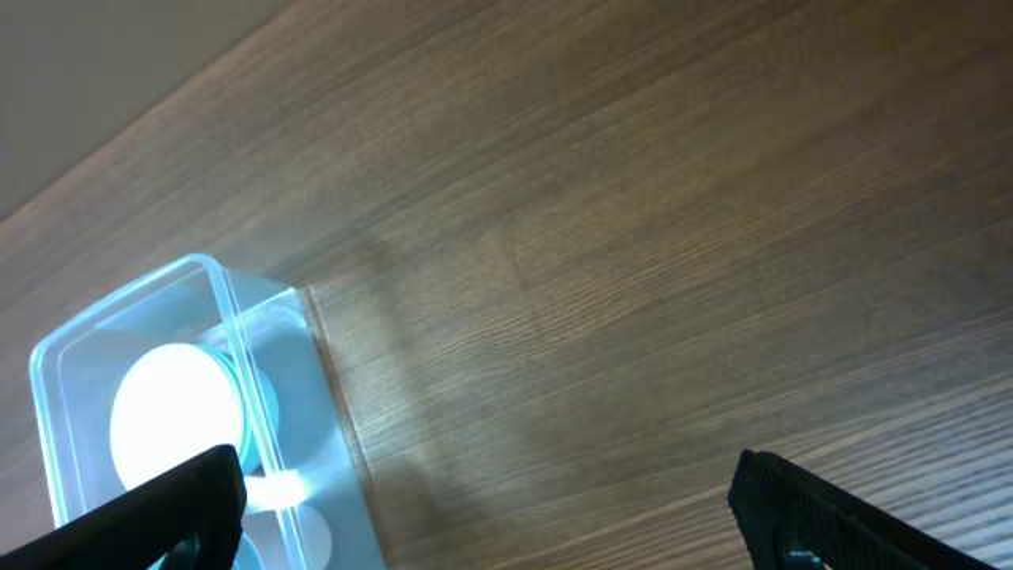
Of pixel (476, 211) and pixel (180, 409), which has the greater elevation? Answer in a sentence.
The one that's higher is pixel (180, 409).
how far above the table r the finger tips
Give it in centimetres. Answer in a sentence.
The fingertips are 26.4 cm off the table.
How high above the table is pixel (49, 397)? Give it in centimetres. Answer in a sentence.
Pixel (49, 397) is 9.2 cm above the table.
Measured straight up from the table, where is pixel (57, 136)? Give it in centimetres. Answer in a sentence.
Relative to the table, the height of pixel (57, 136) is 3.2 cm.
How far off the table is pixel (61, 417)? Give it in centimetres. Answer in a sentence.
Measured up from the table, pixel (61, 417) is at 8.7 cm.
